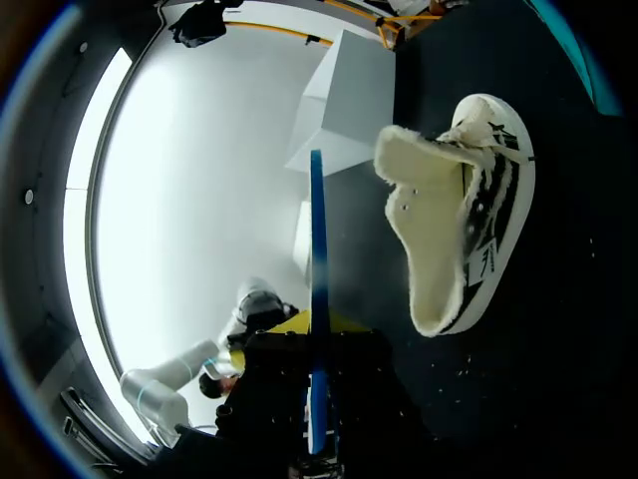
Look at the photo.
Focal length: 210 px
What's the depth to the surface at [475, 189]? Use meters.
Approximately 0.11 m

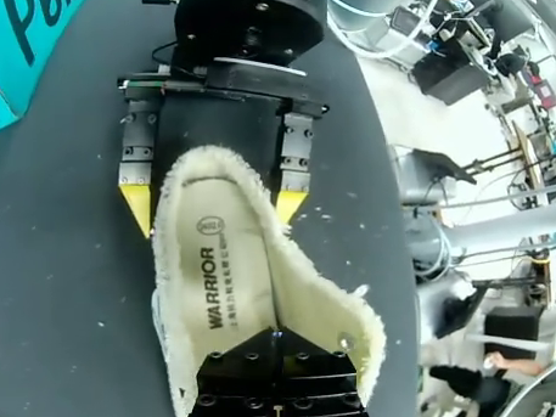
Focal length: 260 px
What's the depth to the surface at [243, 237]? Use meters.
Approximately 0.16 m

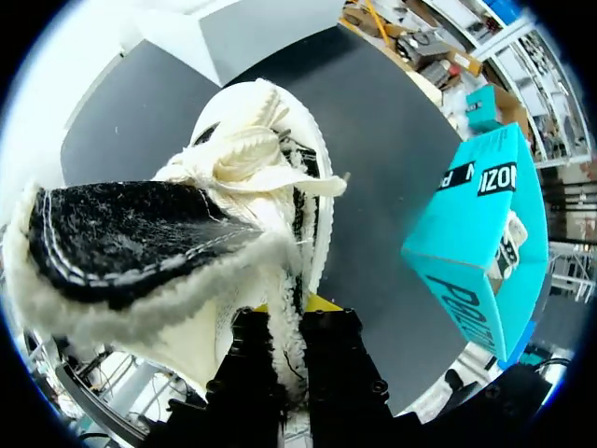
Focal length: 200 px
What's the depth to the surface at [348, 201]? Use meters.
Approximately 0.26 m

